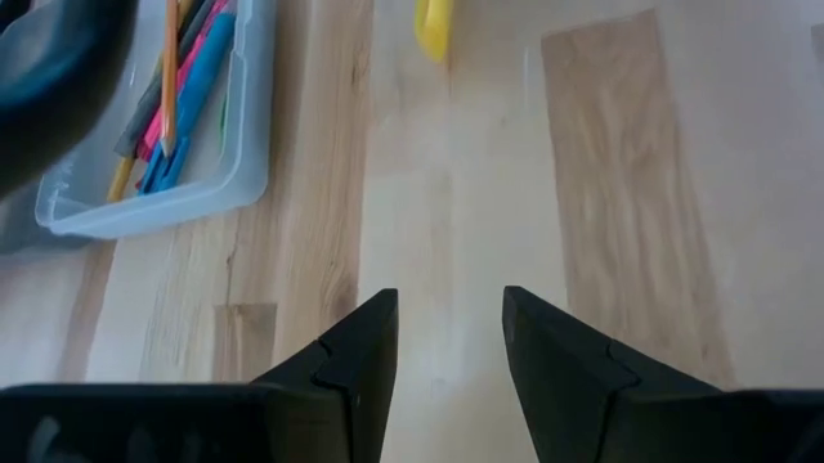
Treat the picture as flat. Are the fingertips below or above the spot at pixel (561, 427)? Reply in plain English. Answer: The fingertips appear above the spot at pixel (561, 427) in the picture.
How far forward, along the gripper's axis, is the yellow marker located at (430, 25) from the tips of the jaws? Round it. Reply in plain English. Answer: Projected onto the approach axis, the distance from the fingertips to the yellow marker located at (430, 25) comes to 11 cm.
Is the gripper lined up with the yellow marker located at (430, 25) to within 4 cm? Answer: no
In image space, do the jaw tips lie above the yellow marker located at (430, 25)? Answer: No.
